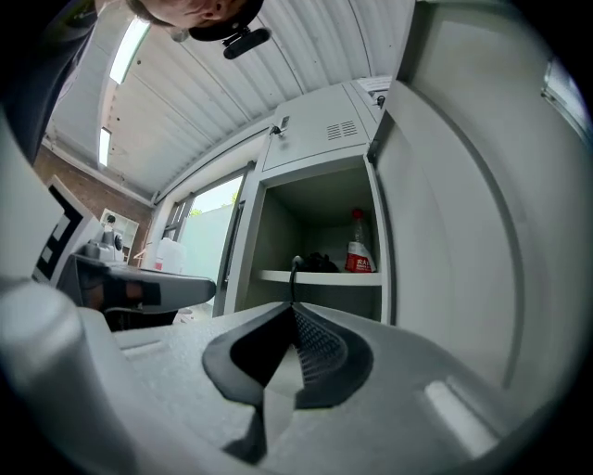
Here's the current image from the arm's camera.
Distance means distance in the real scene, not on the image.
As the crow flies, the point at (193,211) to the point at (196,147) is 1175mm.
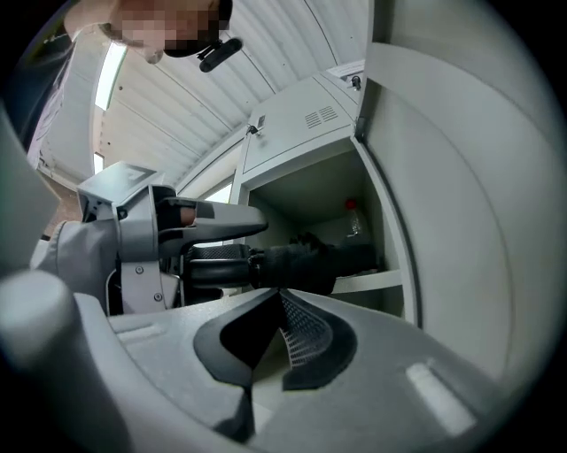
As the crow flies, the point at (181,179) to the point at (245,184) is 2730mm.
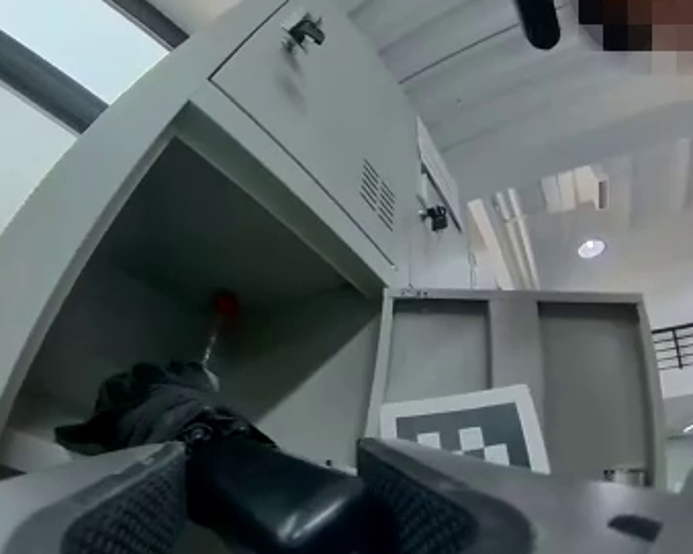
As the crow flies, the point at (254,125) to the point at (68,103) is 926mm.
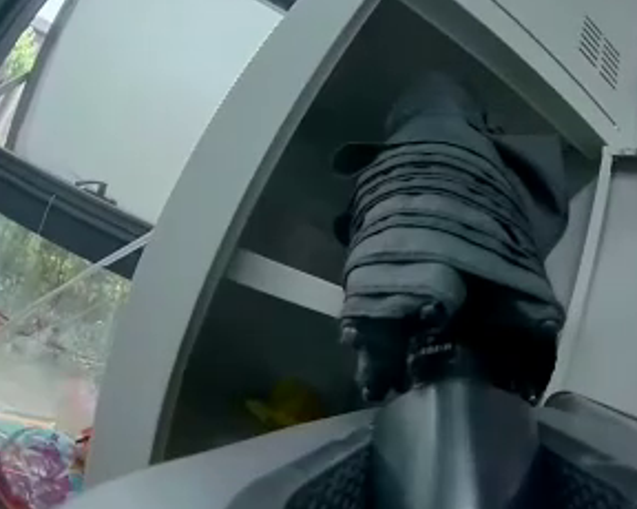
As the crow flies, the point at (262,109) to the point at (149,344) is 117mm.
